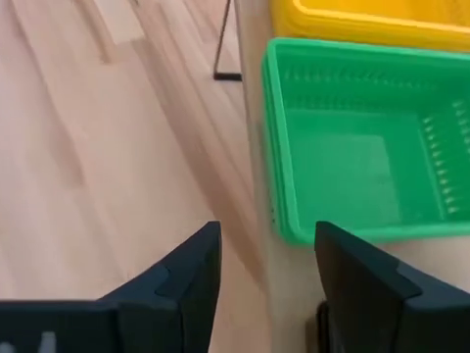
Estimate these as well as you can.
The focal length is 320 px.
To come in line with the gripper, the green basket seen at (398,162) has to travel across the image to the left.
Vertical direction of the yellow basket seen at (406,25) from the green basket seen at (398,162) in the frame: up
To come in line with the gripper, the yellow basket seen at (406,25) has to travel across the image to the left.
